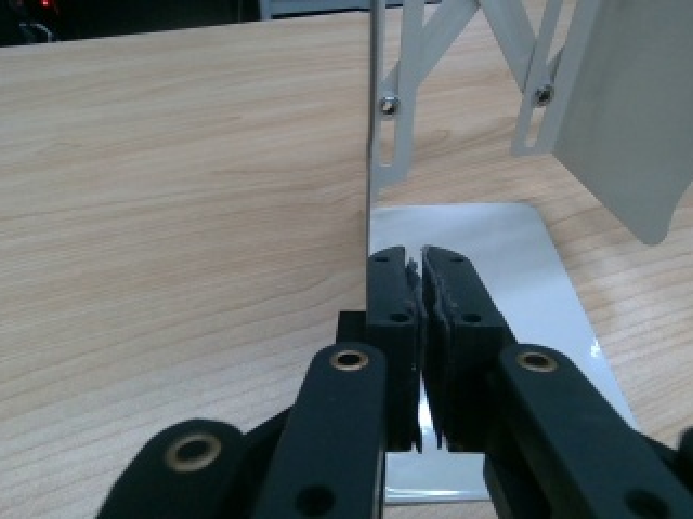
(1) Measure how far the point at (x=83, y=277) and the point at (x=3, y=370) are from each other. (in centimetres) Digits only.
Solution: 4.5
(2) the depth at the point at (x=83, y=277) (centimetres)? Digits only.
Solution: 19.8
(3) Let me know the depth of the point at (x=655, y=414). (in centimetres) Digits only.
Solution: 15.0
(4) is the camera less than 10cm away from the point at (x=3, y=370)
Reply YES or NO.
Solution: NO
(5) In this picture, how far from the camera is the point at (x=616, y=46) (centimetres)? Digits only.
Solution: 18.3
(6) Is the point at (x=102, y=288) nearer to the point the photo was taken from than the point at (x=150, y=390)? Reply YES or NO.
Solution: NO
